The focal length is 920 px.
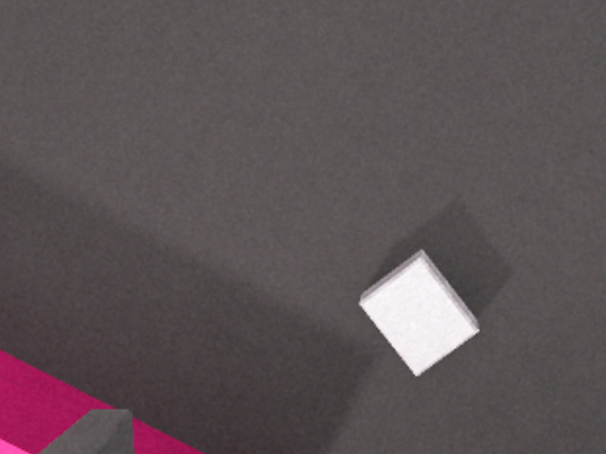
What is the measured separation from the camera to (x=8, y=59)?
29.3 centimetres

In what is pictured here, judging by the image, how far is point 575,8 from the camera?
0.265 meters

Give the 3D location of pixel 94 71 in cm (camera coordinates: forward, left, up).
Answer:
(28.9, 6.3, 4.8)

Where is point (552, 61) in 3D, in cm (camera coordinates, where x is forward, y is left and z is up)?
(26.9, -7.4, 4.9)

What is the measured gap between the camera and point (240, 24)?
281 millimetres

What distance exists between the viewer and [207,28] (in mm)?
282

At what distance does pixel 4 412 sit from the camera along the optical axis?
0.904 feet

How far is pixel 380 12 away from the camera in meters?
0.274

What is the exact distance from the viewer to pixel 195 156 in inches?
11.38

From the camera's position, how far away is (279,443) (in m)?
0.300
